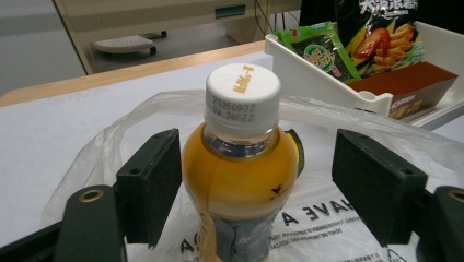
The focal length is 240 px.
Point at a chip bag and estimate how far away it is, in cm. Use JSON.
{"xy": [379, 36], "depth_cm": 36.2}
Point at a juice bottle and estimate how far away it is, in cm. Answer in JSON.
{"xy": [241, 165], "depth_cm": 10.3}
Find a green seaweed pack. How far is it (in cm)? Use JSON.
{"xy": [313, 40], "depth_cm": 36.9}
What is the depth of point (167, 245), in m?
0.21
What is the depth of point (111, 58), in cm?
177.0
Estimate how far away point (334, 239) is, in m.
0.21
